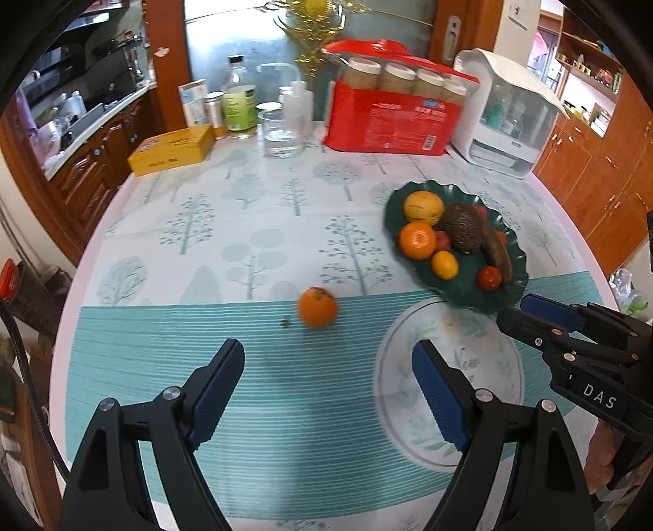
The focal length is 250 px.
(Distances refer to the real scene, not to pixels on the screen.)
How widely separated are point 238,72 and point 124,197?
0.34 m

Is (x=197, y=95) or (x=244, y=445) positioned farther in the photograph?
(x=197, y=95)

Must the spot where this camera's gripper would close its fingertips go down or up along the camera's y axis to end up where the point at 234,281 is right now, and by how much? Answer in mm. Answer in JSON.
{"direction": "up", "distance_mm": 30}

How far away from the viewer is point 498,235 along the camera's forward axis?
0.30 metres

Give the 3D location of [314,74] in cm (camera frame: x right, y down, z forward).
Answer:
(-2.6, -49.9, 47.0)

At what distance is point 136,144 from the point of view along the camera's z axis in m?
1.20

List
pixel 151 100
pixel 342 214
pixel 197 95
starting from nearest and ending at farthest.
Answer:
pixel 342 214 < pixel 197 95 < pixel 151 100

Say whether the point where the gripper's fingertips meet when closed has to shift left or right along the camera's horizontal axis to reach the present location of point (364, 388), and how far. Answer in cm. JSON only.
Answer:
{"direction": "right", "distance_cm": 3.8}

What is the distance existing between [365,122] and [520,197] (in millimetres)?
410

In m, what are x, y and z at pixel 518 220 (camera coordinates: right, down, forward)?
(0.395, -0.115, 0.393)

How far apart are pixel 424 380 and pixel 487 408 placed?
0.04 meters

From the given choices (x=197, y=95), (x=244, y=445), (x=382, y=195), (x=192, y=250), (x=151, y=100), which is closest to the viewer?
(x=244, y=445)

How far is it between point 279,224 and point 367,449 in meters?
0.29

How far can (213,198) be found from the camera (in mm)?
359

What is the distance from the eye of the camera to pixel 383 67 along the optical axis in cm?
31.2

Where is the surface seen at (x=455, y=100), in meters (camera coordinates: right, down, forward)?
(0.260, -0.351, 0.357)

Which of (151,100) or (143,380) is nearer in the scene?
(143,380)

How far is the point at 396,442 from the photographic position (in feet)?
0.63

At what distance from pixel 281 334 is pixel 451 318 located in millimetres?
195

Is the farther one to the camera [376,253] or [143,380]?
[376,253]

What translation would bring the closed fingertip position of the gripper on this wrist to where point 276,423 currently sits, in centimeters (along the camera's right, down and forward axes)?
(-4.4, 9.9, 6.8)

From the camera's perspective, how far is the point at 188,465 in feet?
0.14

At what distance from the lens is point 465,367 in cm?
23.5

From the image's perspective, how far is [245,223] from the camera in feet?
1.08

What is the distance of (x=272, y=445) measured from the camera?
18.6 centimetres

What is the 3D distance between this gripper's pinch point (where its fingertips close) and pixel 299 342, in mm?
122

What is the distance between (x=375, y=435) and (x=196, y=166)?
522mm
